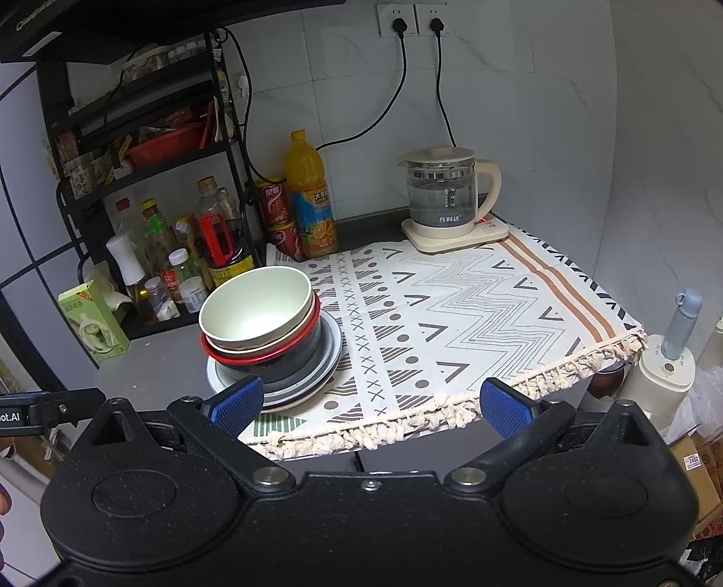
Check whether the camera can see a patterned cloth.

yes

The spot at (376, 123) from the spot at (296, 286), distance in inches?

about 17.8 in

